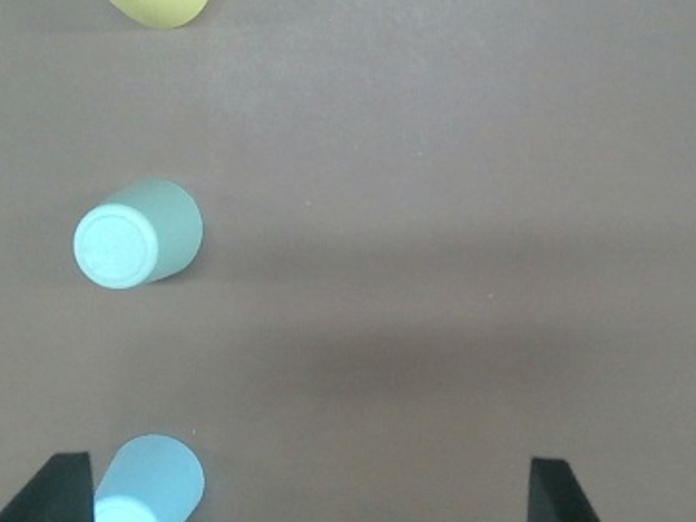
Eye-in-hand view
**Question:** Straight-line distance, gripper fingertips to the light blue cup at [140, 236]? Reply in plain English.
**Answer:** About 34.6 centimeters from the light blue cup at [140, 236].

